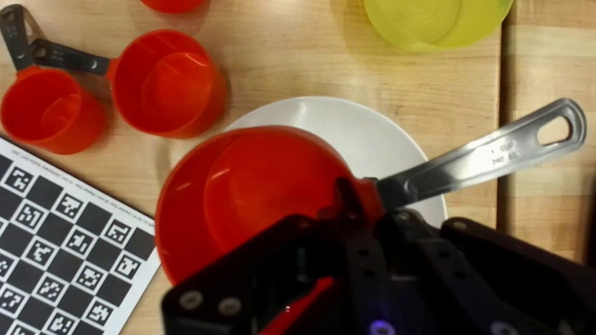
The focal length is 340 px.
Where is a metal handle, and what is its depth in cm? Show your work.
Location: (508, 150)
Edges: (475, 140), (492, 179)
Apparent size = sqrt((492 - 475)^2 + (179 - 140)^2) = 43 px
True size ≈ 1.9 cm
Depth = focal length * true size / apparent size = 340 * 1.9 / 43 = 15.0 cm
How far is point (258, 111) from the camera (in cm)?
21.0
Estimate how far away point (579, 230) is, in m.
0.325
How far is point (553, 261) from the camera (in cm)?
10.1
